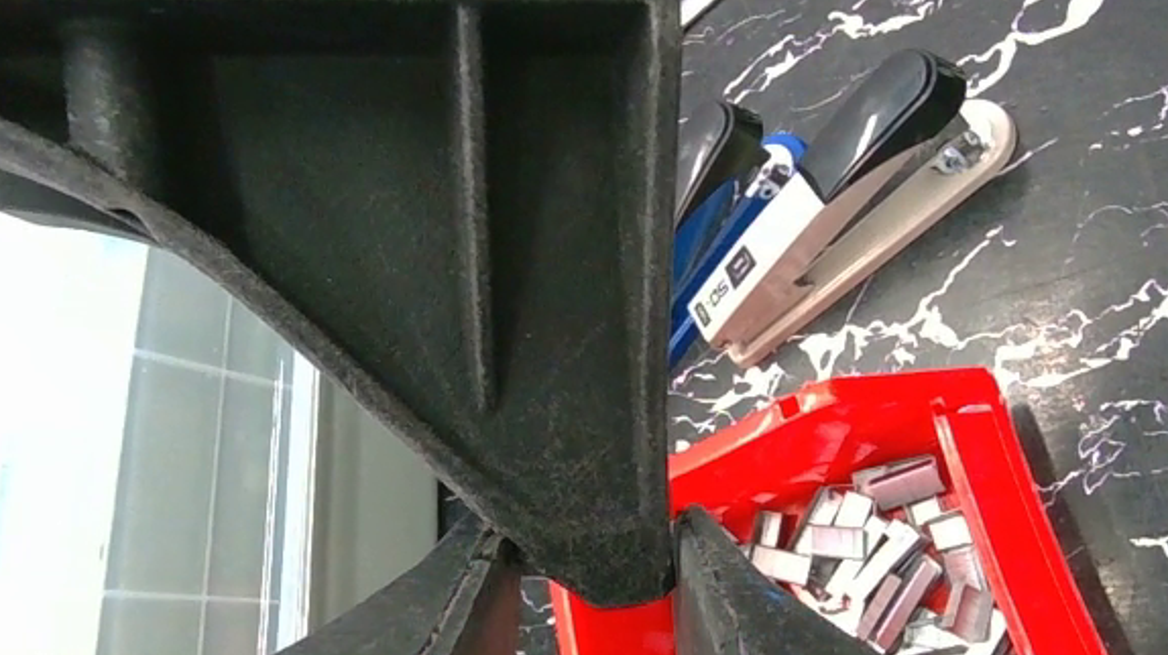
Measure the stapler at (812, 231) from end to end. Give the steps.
Real size: about 14.2 cm
Opposite edges: (700, 333), (966, 94)
Apparent size = sqrt((966 - 700)^2 + (333 - 94)^2) = 358 px
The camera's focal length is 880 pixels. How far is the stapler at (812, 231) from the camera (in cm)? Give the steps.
Distance = focal length * real size / apparent size = 880 * 14.2 / 358 = 34.9 cm
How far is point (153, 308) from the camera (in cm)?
41.7
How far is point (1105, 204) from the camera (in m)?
0.328
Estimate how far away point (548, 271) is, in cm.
11.4
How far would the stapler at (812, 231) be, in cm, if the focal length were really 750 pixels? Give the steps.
Distance = focal length * real size / apparent size = 750 * 14.2 / 358 = 29.7 cm
